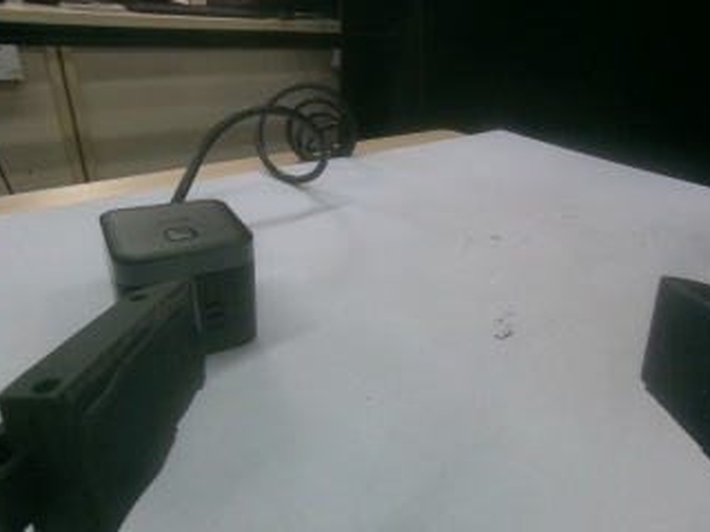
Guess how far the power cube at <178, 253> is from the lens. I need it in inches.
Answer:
It's roughly 8.1 in from the lens.
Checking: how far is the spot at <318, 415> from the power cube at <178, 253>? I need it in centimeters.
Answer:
Close to 9.0 cm.
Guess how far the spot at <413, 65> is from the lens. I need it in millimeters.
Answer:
1462 mm, roughly.
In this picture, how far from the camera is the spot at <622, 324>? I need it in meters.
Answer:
The depth is 0.281 m.
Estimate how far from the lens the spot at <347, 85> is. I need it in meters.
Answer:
1.641 m from the camera.
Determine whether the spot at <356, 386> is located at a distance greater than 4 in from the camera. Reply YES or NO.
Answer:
YES
